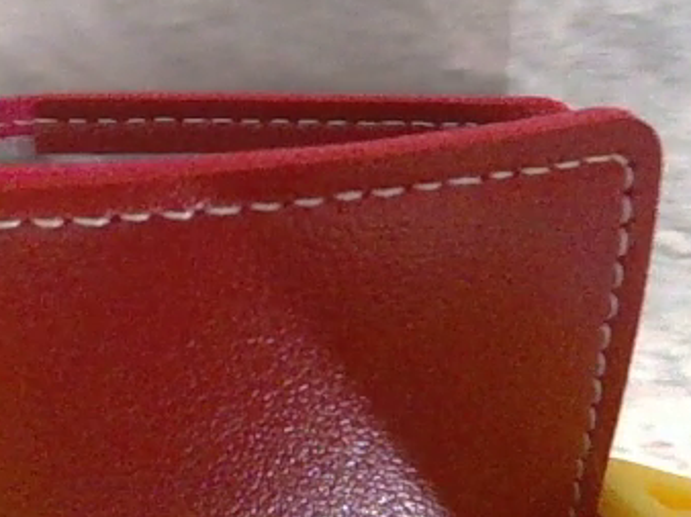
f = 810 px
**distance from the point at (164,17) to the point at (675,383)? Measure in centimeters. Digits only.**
8.2

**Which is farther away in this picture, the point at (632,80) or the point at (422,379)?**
point at (632,80)

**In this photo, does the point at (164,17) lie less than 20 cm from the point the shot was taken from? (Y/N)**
Y

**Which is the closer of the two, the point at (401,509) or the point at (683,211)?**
point at (401,509)

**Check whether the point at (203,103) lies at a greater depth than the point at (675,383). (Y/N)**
N

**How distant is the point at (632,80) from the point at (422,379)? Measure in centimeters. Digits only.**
4.9

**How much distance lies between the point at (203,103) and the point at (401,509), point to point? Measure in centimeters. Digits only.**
4.5

